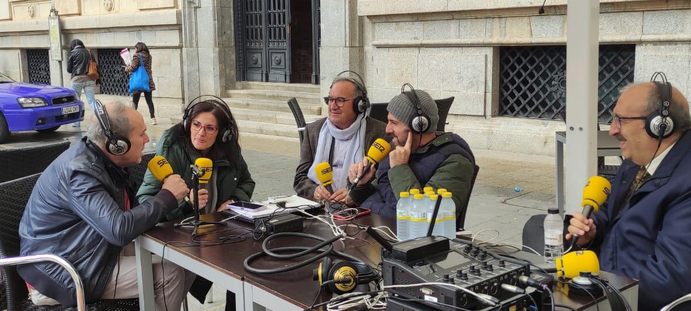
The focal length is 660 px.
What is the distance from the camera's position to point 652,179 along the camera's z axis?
2611 mm

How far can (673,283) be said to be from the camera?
2356 millimetres

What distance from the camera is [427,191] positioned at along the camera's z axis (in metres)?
2.79

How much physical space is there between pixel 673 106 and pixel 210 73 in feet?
39.2

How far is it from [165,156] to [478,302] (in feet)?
8.04

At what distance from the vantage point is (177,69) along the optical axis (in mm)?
14445

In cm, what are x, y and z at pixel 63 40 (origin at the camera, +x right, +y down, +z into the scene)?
(-733, -298, 1726)

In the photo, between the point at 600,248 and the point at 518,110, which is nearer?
the point at 600,248

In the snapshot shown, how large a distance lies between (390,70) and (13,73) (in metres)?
14.1

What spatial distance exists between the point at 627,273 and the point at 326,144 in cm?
237

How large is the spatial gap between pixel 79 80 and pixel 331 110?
36.6 ft

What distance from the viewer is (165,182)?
3.23m

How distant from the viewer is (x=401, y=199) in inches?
115

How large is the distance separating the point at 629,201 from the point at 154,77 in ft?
44.6

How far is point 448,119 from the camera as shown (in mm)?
9905

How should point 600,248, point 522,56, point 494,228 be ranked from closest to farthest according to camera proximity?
point 600,248 → point 494,228 → point 522,56

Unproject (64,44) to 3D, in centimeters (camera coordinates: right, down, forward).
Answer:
(-732, -289, 1734)

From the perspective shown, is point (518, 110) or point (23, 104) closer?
point (518, 110)

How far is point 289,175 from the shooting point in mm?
8189

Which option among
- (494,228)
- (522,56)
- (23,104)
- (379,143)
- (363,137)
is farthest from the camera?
(23,104)

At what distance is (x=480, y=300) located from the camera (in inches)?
73.2

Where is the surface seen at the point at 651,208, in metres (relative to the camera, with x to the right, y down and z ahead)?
(1.17, 0.20, 2.53)

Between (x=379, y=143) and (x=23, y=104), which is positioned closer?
(x=379, y=143)
